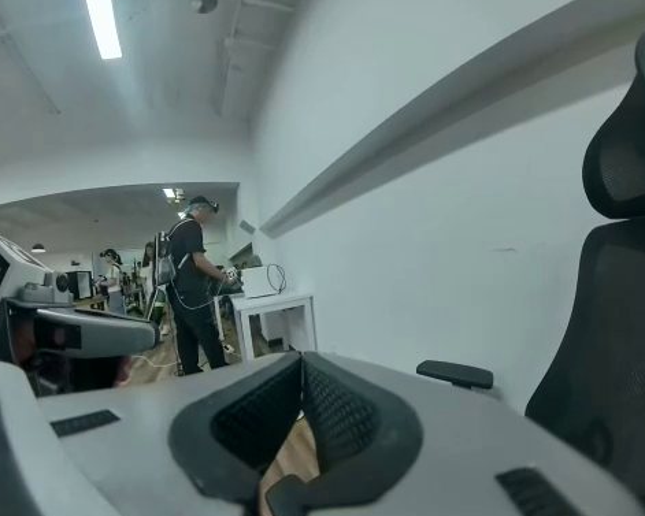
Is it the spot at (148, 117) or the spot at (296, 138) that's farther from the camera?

spot at (148, 117)

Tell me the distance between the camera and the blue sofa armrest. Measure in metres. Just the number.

Not in frame

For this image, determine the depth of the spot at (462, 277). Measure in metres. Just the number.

0.61

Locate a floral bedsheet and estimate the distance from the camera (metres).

No floral bedsheet in view

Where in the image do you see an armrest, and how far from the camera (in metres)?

(455, 371), 0.53 meters

